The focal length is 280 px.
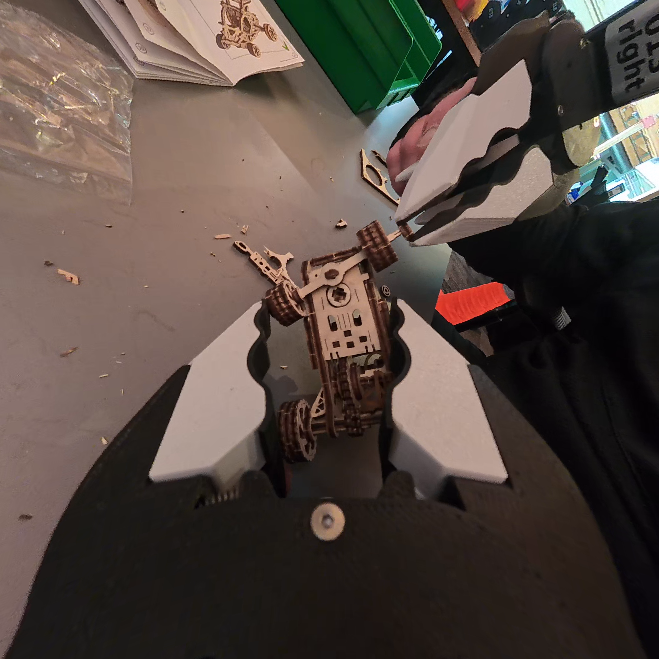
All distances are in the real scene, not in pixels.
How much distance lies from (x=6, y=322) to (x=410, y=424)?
0.163 m

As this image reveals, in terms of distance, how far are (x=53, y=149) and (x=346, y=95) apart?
37.6 centimetres

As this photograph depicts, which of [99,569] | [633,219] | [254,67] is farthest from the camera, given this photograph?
[633,219]

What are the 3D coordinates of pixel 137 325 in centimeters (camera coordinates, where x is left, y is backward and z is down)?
(10.0, -14.4, -0.2)

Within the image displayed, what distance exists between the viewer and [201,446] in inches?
2.59

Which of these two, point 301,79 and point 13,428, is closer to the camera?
point 13,428

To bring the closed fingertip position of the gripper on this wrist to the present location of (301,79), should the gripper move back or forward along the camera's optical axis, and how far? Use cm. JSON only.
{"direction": "forward", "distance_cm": 18.3}

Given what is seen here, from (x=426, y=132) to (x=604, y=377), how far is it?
0.816 ft

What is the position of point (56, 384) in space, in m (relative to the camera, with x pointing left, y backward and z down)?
(0.116, -0.118, 0.024)

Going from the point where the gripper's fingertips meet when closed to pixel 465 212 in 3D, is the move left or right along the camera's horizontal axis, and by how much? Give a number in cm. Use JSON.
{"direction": "right", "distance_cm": 6.2}

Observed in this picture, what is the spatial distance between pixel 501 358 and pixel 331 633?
355mm

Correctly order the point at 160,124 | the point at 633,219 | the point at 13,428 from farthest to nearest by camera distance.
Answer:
the point at 633,219
the point at 160,124
the point at 13,428

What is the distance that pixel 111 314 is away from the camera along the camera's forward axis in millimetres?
138

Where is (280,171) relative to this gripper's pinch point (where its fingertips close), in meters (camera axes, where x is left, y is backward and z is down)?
(0.045, -0.104, -0.131)

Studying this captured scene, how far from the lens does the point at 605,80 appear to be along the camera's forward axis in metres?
0.159

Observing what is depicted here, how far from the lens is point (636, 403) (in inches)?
8.48

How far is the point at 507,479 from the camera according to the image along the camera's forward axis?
59mm

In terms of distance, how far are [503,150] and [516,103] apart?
3.2 cm

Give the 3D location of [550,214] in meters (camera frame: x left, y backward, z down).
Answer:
(-0.236, -0.296, -0.123)

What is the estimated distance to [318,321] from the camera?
145 millimetres

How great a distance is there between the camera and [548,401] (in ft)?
0.815

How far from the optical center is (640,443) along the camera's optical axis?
20.1cm

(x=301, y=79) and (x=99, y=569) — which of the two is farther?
(x=301, y=79)

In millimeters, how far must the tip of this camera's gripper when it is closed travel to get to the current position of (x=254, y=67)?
255

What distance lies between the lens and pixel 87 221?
145 millimetres

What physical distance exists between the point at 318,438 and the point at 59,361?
5.69 inches
